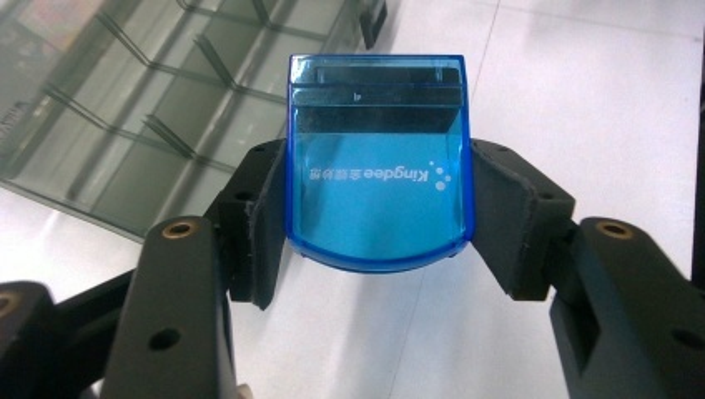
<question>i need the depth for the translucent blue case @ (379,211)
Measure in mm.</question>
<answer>97mm</answer>
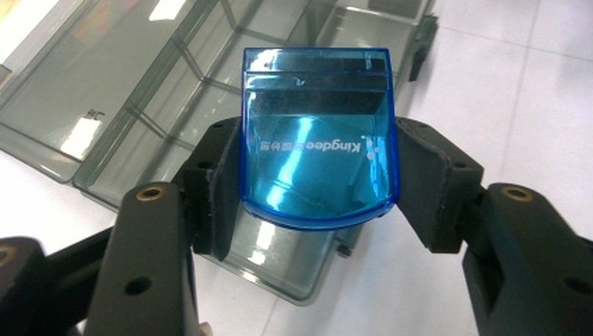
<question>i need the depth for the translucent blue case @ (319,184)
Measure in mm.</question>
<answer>97mm</answer>
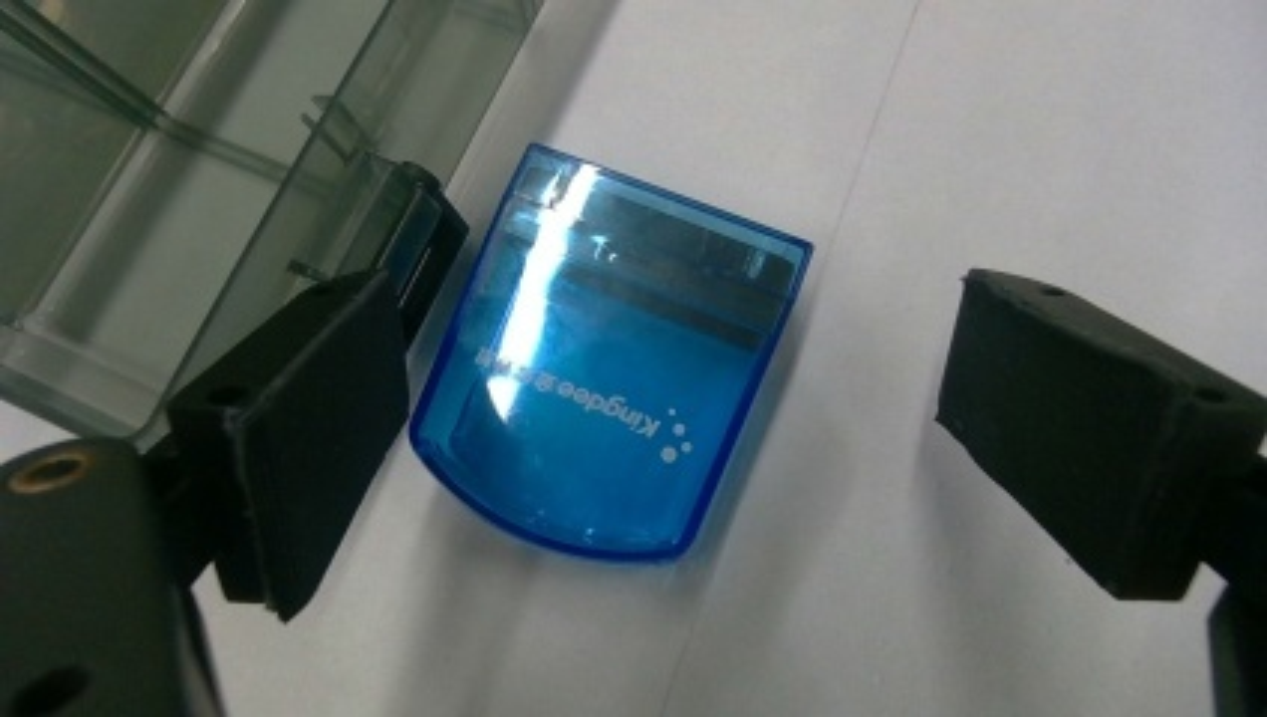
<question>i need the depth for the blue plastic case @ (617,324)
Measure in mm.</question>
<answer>103mm</answer>
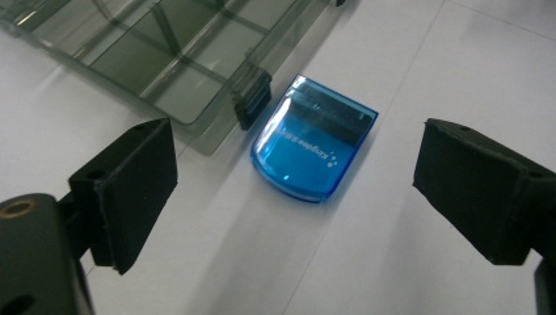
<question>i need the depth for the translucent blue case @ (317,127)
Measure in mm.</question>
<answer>149mm</answer>
